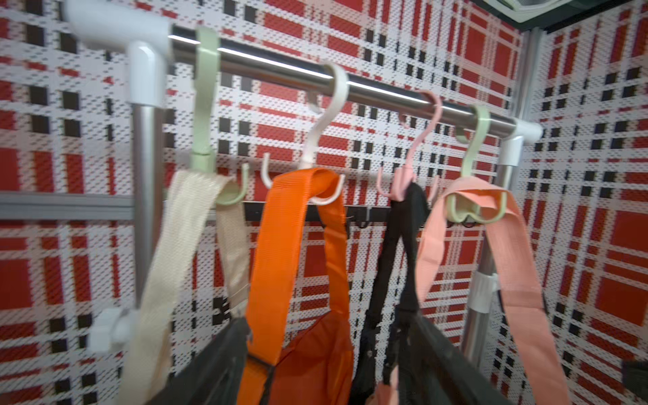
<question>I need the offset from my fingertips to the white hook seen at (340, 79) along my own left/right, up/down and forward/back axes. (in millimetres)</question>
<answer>Right by 11 millimetres, then up by 86 millimetres, then forward by 150 millimetres.</answer>
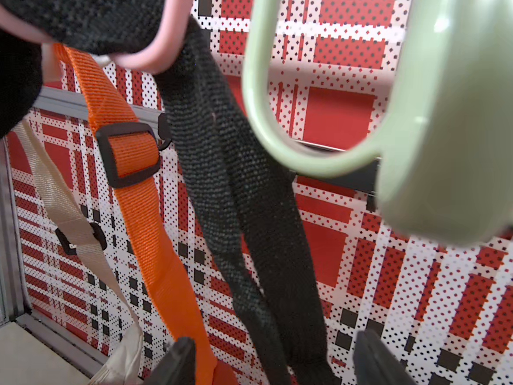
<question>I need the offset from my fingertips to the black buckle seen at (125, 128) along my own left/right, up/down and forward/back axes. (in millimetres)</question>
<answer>Left by 75 millimetres, then up by 49 millimetres, then forward by 81 millimetres.</answer>
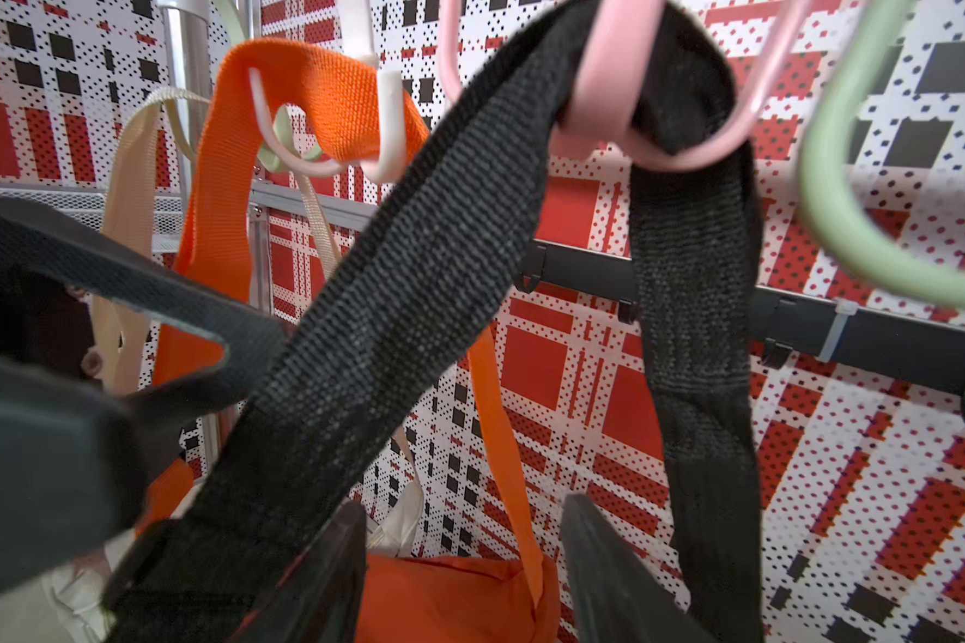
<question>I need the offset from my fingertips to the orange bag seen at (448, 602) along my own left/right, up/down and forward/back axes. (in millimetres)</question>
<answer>Left by 10 millimetres, then down by 190 millimetres, then forward by 84 millimetres.</answer>
